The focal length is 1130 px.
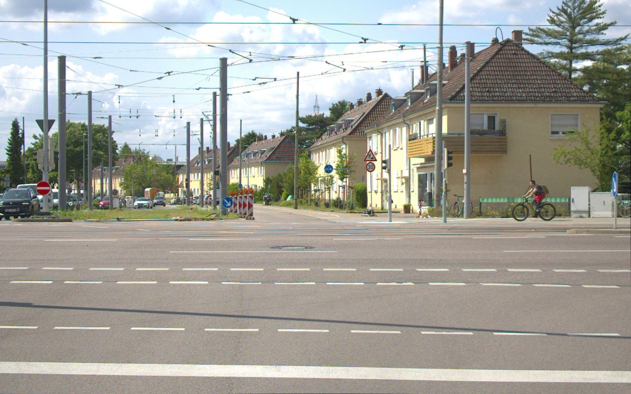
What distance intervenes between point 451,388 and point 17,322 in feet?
16.4

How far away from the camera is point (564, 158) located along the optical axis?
6351 cm

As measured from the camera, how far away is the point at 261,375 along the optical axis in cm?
869

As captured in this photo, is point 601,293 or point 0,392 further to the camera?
point 601,293

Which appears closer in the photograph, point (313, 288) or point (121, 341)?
point (121, 341)

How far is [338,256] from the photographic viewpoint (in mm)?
19214

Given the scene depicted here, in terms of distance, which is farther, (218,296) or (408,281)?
(408,281)

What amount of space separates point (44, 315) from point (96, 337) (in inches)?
58.2

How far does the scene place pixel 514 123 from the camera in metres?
62.2

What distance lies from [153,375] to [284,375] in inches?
39.5

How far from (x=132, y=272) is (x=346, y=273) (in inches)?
124

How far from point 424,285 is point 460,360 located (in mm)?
5685

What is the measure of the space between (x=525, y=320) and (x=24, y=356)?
553cm

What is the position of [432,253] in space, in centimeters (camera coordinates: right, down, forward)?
(211, 107, 1992)

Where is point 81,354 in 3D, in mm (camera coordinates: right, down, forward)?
(-1945, 1352, 9465)

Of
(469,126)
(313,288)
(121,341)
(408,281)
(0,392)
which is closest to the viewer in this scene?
(0,392)

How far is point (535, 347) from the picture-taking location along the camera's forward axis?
10382mm

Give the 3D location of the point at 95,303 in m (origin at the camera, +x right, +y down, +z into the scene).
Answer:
(-2.52, 1.27, 12.99)

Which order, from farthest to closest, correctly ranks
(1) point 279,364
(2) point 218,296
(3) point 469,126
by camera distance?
(3) point 469,126 > (2) point 218,296 > (1) point 279,364

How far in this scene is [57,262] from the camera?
18.0 meters

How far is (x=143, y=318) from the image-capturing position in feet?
38.6

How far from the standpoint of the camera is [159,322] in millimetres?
11484

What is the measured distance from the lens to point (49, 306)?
41.4ft
